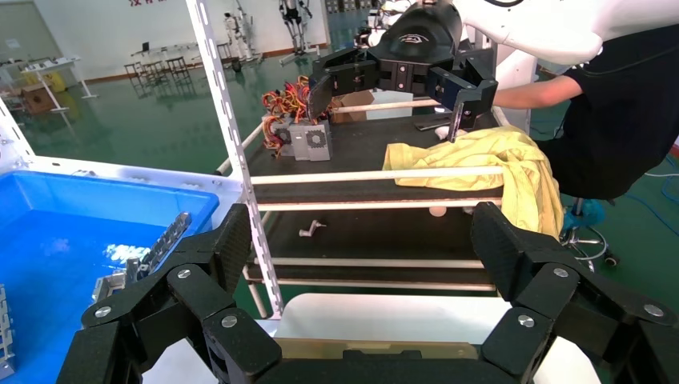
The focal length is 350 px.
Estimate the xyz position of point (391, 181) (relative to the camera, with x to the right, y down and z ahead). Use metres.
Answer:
(0.177, -0.052, 1.198)

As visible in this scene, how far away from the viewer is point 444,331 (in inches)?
27.94

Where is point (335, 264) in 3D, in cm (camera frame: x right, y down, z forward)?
(-2.1, 27.3, 139.8)

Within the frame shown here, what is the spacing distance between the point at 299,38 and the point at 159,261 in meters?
5.77

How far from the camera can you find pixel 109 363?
0.08 m

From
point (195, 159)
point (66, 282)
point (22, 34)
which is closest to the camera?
point (66, 282)

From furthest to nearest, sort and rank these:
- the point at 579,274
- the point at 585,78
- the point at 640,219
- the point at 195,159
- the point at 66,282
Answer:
the point at 195,159, the point at 640,219, the point at 585,78, the point at 66,282, the point at 579,274

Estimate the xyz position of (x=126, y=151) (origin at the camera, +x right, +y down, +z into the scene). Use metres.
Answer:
(-2.226, -0.467, 3.609)

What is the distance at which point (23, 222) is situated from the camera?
56.2 cm

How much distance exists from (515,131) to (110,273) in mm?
1099

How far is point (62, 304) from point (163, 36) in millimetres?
6095

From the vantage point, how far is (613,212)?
1946 mm

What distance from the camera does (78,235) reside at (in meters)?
0.54

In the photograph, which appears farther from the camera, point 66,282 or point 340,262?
point 340,262

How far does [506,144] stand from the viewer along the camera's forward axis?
1042 mm

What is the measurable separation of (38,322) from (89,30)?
22.102 ft

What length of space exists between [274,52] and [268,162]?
16.161ft

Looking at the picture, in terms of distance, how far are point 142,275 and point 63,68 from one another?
6.66 meters

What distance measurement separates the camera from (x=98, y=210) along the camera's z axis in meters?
0.57

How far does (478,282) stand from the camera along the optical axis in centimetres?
124.5

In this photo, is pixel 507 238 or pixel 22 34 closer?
pixel 507 238

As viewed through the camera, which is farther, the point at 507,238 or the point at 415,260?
the point at 415,260

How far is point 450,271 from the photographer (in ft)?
4.27
